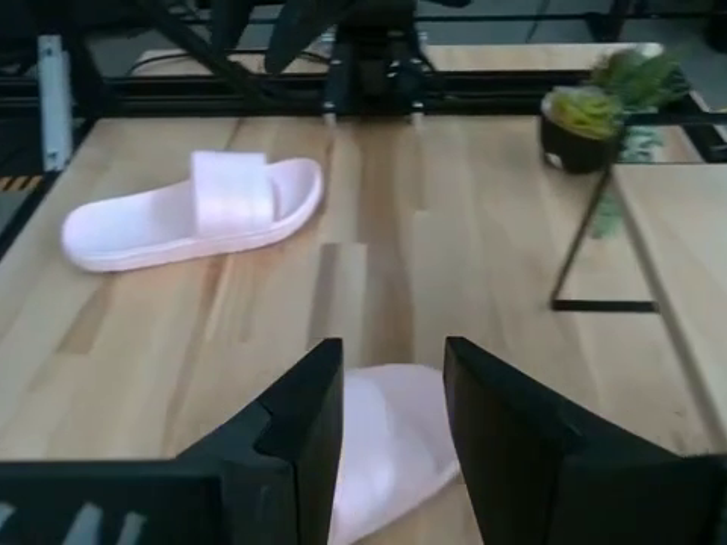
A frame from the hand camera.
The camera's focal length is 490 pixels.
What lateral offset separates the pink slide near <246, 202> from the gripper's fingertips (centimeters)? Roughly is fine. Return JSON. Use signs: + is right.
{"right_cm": -11}
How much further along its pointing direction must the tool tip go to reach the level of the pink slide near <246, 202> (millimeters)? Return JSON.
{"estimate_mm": 348}
